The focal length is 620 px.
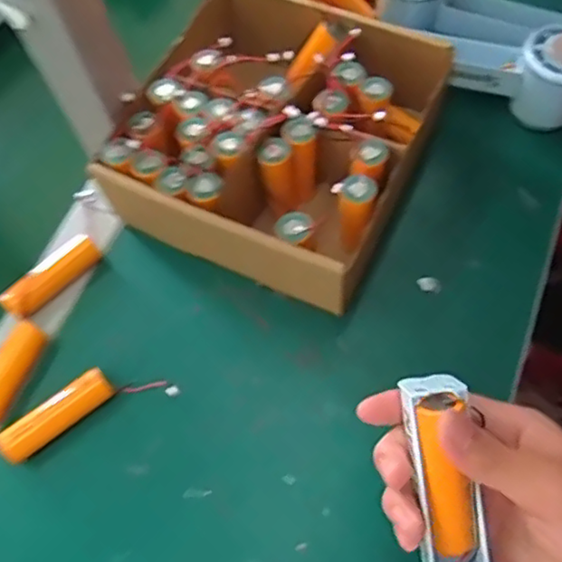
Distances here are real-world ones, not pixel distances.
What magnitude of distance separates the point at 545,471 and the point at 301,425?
0.166 m

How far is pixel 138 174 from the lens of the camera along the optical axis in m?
0.391

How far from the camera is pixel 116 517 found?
0.375 metres

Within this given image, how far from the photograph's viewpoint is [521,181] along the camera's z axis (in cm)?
45.4

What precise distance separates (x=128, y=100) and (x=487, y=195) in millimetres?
268

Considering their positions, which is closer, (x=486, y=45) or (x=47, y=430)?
(x=47, y=430)

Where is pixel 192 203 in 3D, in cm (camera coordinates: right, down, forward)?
(-5.5, -4.8, 38.3)

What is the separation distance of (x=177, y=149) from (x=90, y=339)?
14.4 cm

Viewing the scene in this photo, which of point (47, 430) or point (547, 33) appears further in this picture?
point (547, 33)

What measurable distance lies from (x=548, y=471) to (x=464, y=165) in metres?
0.263

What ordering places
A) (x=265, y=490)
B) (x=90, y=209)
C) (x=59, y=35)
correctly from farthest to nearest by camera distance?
(x=90, y=209) > (x=265, y=490) > (x=59, y=35)

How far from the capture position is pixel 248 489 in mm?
378

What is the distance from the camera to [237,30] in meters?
0.485

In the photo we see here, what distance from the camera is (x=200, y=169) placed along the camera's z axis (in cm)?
39.1

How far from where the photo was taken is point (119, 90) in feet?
1.351

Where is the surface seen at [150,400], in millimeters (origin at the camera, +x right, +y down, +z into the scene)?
(-83, 76, 396)

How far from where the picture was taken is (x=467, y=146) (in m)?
0.462

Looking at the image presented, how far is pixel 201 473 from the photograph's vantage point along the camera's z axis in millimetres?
382

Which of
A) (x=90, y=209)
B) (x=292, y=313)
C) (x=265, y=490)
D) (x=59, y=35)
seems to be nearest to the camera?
(x=59, y=35)

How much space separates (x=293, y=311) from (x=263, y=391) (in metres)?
0.058

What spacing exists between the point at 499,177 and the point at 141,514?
33.8 cm

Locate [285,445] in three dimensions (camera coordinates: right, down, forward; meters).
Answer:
(0.003, 0.103, 0.388)
